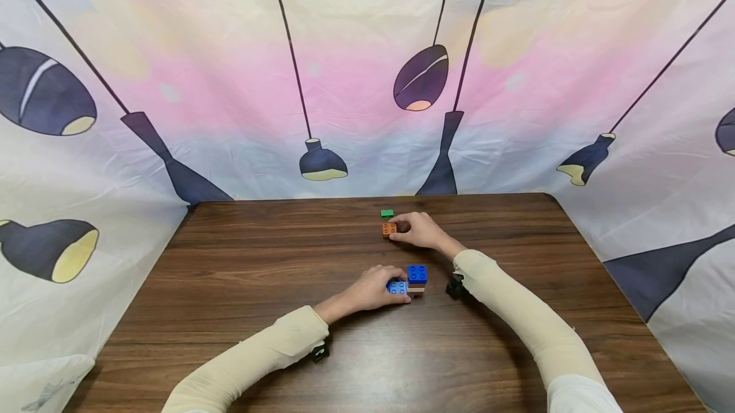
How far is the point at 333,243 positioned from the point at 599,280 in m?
0.57

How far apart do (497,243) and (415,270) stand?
0.27 metres

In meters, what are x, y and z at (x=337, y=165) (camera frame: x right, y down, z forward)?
(-0.090, -0.105, 0.637)

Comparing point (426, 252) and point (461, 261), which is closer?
point (461, 261)

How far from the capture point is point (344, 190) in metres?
0.73

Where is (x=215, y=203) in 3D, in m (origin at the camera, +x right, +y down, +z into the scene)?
(-0.448, -0.007, 0.752)

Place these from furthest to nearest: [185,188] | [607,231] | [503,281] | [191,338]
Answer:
[185,188] → [607,231] → [191,338] → [503,281]

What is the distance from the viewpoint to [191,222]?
2.269 ft

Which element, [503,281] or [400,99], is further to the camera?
[400,99]

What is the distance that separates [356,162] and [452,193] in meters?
0.29

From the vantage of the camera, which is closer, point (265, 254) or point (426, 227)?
point (426, 227)

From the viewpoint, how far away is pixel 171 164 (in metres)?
0.59

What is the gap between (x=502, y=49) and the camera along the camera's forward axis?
17.84 inches

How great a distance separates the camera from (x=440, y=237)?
548mm

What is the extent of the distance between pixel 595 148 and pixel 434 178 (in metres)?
0.34

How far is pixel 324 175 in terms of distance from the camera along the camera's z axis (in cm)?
66.2

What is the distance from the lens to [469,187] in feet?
2.39

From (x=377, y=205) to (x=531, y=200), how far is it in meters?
0.42

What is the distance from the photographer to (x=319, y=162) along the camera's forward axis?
62.2 centimetres

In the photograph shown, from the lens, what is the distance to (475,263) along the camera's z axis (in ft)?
1.55

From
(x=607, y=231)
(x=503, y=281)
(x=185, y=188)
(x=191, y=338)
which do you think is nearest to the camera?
(x=503, y=281)

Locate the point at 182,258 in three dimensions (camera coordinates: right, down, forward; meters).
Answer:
(-0.442, 0.135, 0.616)

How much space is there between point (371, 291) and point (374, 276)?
0.04 metres
